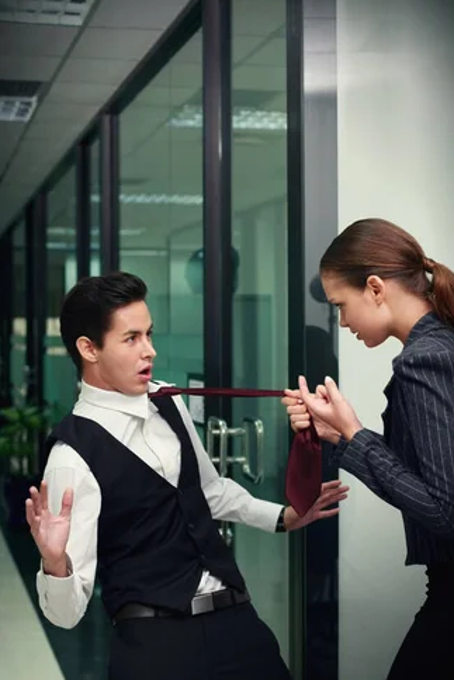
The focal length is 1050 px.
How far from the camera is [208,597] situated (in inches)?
84.8

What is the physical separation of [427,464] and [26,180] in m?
8.11

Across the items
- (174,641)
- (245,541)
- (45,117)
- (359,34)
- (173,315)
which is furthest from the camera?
(45,117)

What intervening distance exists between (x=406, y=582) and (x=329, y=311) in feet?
2.62

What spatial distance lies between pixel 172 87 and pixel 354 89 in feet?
6.48

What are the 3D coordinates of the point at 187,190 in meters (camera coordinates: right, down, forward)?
(-0.17, -0.63, 4.43)

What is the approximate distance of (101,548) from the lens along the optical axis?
2.15 metres

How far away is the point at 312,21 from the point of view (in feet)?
9.70

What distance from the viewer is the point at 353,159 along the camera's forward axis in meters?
2.95

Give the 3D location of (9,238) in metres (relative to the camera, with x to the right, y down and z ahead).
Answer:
(-2.96, -1.38, 14.30)

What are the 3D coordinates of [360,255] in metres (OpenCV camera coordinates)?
(0.27, -0.17, 2.16)

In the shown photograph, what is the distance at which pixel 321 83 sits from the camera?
2948 millimetres

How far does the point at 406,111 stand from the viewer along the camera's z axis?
291cm

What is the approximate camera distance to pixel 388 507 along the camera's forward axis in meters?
2.95

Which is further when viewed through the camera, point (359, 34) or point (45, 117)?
point (45, 117)

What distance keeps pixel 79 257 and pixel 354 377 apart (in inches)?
190

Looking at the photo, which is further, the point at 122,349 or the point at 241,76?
the point at 241,76

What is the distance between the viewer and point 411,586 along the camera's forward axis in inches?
116

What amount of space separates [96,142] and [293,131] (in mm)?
4262

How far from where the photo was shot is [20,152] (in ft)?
26.7

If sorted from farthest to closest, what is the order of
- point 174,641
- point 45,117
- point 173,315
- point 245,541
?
point 45,117 → point 173,315 → point 245,541 → point 174,641

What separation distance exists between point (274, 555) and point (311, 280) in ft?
3.20

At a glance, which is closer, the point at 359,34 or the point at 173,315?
the point at 359,34
